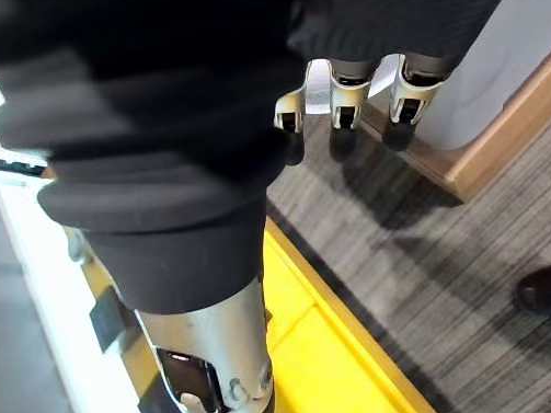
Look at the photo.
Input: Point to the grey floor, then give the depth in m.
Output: x=477, y=276, 0.528 m
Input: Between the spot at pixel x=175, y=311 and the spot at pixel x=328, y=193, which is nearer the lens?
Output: the spot at pixel x=175, y=311
